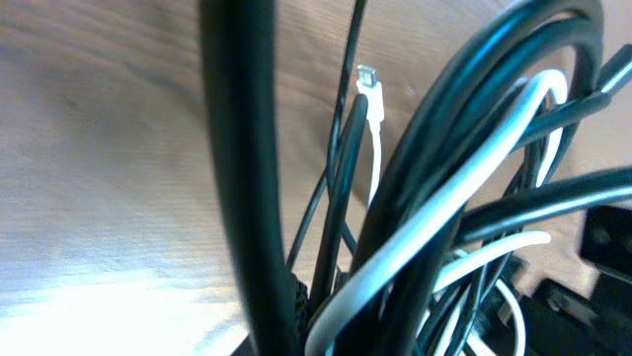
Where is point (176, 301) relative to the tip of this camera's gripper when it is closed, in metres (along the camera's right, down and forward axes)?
(-0.109, 0.061, 0.151)

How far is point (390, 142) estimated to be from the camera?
1.274 feet

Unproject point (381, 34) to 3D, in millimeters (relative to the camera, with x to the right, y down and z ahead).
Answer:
(78, -177, 393)

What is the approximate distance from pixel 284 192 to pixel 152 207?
0.113m

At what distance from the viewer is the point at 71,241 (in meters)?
0.214

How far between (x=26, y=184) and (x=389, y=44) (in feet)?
1.247

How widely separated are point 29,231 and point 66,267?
0.103 feet

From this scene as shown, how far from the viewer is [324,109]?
1.107 feet

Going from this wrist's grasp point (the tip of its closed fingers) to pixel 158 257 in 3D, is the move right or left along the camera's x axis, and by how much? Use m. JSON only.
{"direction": "left", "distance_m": 0.120}

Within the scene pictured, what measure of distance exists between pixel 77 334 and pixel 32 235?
72mm

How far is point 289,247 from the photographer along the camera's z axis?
0.999ft

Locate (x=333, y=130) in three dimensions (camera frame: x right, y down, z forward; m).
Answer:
(0.016, -0.051, 0.340)

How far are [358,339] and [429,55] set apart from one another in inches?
17.96

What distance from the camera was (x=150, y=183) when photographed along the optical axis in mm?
242

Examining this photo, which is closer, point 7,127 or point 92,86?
point 7,127

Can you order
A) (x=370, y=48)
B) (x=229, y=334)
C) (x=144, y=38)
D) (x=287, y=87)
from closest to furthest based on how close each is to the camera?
(x=144, y=38) → (x=229, y=334) → (x=287, y=87) → (x=370, y=48)

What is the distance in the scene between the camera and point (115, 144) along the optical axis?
231 millimetres

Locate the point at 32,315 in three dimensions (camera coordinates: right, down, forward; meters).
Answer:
(-0.180, 0.086, 0.200)

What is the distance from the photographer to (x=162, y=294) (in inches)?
9.50

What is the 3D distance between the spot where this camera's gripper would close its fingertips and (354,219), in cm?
25.8

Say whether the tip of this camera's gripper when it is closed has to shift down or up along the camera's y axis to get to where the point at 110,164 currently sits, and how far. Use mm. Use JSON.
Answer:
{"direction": "up", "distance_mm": 44}

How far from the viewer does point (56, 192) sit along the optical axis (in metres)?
0.211

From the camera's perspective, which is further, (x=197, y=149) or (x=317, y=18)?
(x=317, y=18)

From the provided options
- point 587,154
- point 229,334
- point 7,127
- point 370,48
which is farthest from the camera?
point 587,154

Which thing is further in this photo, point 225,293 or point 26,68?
point 225,293

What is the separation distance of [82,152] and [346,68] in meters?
0.260

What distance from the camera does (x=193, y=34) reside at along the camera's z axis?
0.267 meters
